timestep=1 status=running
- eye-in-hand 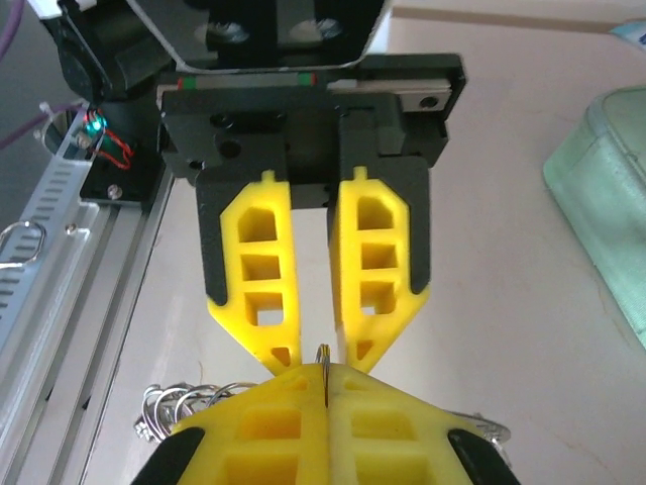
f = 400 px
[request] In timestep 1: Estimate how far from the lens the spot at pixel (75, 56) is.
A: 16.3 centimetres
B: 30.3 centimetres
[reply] B
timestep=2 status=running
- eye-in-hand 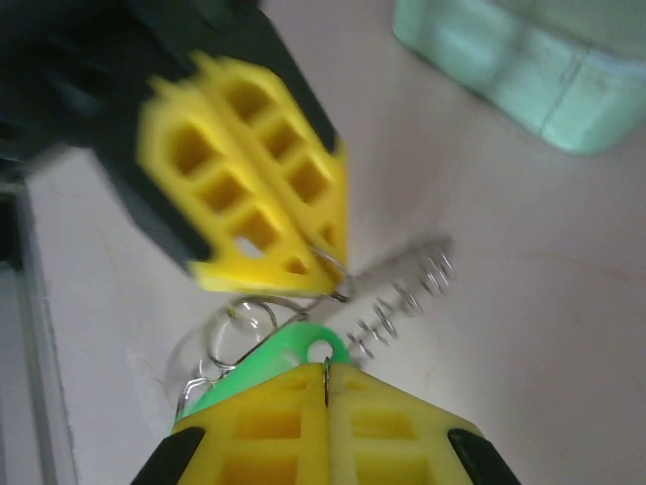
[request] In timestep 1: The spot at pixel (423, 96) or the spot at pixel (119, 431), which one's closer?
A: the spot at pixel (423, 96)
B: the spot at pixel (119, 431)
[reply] A
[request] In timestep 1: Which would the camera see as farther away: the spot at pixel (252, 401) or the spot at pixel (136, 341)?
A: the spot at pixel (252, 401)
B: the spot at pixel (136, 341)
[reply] B
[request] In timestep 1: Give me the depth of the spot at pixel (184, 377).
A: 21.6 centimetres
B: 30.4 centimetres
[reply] B
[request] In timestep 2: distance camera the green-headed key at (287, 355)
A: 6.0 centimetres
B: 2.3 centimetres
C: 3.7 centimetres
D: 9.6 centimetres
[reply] D
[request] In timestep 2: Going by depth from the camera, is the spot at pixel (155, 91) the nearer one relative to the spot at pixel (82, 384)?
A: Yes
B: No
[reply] A
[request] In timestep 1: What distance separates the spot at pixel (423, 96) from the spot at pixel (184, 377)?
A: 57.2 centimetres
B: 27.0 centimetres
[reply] B
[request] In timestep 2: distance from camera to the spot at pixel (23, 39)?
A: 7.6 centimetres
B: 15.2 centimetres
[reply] A
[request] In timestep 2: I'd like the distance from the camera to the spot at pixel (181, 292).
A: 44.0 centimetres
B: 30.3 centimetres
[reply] B
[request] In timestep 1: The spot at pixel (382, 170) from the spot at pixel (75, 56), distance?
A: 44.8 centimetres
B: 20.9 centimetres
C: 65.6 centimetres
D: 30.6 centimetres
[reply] D
